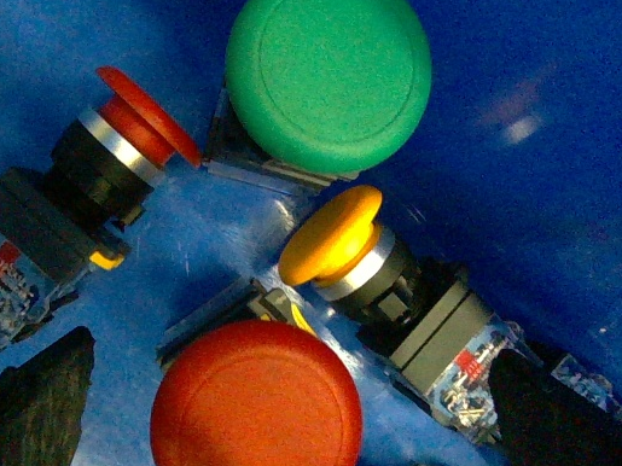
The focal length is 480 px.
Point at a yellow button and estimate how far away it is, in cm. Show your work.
Pixel: (339, 233)
Opposite edges: (290, 284), (380, 193)
Apparent span = √((380 - 290)² + (284 - 193)²) = 128 px
Physical span ≈ 3.5 cm
Depth = focal length × physical span / apparent span = 480 × 3.5 / 128 = 13.1 cm
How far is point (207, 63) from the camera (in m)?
0.153
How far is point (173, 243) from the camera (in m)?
0.154
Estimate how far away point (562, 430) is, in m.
0.079
